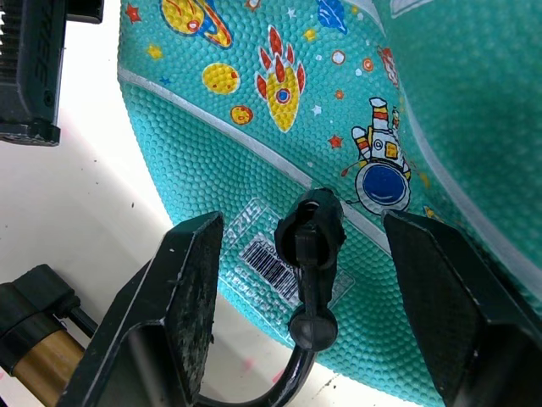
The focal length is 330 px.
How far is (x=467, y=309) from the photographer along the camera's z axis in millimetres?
62

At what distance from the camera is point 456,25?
66 millimetres

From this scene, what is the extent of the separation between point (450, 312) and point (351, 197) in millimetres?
61

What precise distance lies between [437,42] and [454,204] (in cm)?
3.6

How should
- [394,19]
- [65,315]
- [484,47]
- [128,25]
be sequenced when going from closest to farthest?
1. [484,47]
2. [394,19]
3. [128,25]
4. [65,315]

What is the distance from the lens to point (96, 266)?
210mm

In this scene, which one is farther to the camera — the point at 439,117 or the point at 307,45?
the point at 307,45

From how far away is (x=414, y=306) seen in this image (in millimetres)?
84

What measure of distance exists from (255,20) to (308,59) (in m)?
0.024

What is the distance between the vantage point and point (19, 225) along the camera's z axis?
218 mm

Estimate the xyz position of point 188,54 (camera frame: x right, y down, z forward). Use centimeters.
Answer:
(-3.2, -5.4, 12.4)

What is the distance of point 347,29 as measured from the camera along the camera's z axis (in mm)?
121

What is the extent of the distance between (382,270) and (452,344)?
0.151ft

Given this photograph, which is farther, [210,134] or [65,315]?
[65,315]

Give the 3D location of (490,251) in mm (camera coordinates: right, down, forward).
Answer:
(45, 11, 68)

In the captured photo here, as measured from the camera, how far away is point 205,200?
125 mm

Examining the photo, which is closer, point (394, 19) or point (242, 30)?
point (394, 19)

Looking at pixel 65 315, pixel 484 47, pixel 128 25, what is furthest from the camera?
pixel 65 315

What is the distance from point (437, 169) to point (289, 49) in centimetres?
7.6

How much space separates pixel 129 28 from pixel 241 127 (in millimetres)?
54

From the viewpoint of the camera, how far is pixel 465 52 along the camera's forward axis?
0.214ft

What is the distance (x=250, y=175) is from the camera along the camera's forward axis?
0.129m

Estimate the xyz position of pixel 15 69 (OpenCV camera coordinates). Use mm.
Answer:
(-67, -34, 85)
